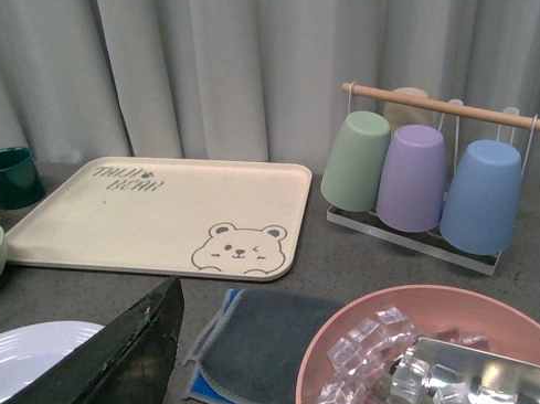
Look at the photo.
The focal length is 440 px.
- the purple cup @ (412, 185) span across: 6.9 centimetres
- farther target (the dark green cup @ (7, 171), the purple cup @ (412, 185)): the dark green cup
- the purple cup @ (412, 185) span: 12.1 centimetres
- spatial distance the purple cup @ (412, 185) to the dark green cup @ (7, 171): 56.6 centimetres
